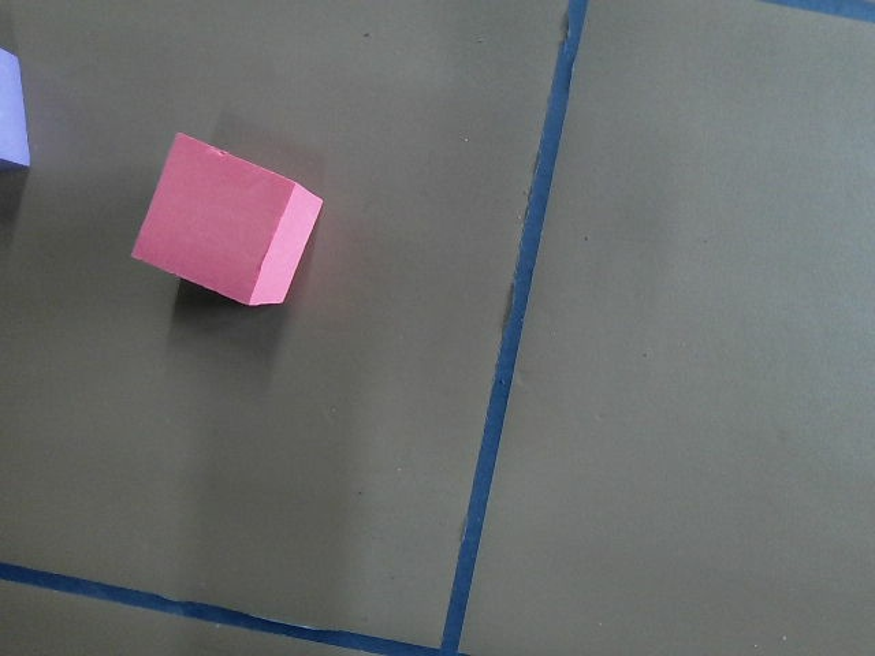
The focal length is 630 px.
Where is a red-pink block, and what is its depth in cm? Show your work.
Location: (229, 224)
Opposite edges: (154, 194), (301, 255)
Span in pixels = √((301 − 154)² + (255 − 194)²) = 159 px
True span ≈ 7.6 cm
Depth = focal length × true span ÷ span in pixels = 630 × 7.6 ÷ 159 = 30.1 cm
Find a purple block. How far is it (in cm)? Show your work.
Location: (14, 129)
Opposite edges: (15, 56), (15, 164)
Span in pixels = 164 − 56 = 108 px
True span ≈ 6.1 cm
Depth = focal length × true span ÷ span in pixels = 630 × 6.1 ÷ 108 = 35.6 cm
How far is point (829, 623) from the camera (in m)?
0.359
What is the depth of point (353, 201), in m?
0.348
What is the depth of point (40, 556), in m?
0.364
